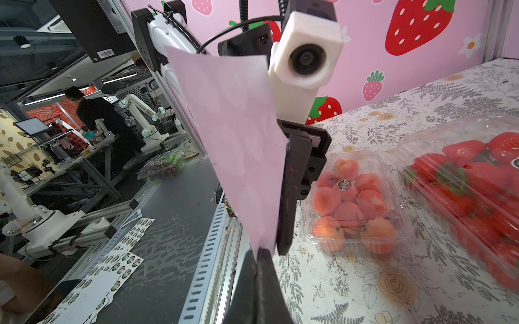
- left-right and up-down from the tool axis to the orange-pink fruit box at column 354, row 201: 15.2 cm right, then 9.6 cm down
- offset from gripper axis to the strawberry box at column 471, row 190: 26.1 cm right, then 4.4 cm down
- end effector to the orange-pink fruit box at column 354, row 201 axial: 16.6 cm
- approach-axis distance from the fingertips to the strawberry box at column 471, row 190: 12.1 cm
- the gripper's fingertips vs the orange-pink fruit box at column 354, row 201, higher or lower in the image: lower
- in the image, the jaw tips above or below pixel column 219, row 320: above
